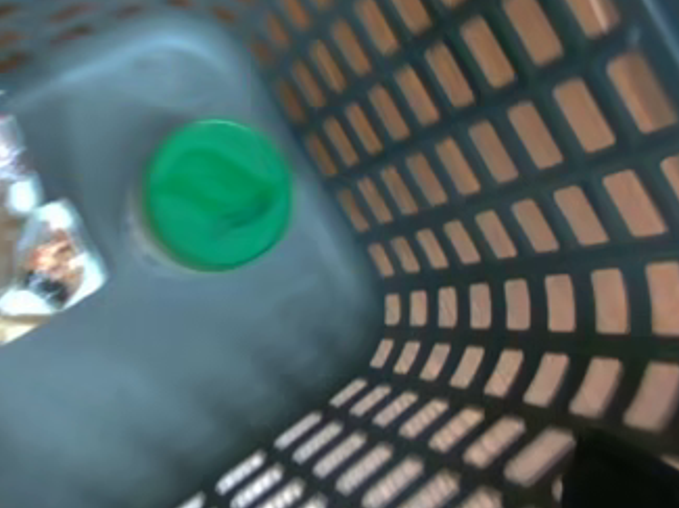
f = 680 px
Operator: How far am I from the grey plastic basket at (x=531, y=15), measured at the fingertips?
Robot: 19.0 centimeters.
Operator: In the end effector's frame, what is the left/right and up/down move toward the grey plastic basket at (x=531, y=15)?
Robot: 9.3 centimeters to the right / 3.3 centimeters up.
